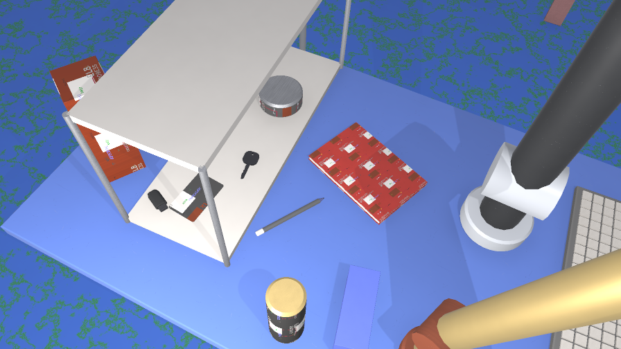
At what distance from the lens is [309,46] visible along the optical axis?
7.679 feet

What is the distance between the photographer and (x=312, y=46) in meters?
2.34

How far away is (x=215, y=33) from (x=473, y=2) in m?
2.25

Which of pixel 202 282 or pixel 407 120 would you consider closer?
pixel 202 282

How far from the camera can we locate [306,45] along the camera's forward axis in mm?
2345

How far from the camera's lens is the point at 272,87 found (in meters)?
0.94

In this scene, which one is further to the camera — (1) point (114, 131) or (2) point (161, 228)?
(2) point (161, 228)

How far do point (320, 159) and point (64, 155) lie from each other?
1.45m

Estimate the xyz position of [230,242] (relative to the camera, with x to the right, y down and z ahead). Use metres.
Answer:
(-0.130, 0.111, 0.796)

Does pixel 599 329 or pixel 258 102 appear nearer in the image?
pixel 599 329

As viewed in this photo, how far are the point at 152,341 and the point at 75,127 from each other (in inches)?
44.71

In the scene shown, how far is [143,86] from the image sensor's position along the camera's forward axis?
2.053 feet

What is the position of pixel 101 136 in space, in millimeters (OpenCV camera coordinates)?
(-330, -60, 774)

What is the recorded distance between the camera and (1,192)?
184.1 centimetres

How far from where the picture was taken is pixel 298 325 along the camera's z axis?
0.67m

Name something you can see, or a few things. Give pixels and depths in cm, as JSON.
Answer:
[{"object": "pen", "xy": [288, 217], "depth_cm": 83.0}, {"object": "can", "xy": [286, 309], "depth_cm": 61.5}, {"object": "key", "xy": [249, 160], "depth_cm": 88.2}, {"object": "book", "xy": [367, 172], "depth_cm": 88.3}]

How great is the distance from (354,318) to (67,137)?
1.71m

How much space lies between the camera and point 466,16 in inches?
98.71
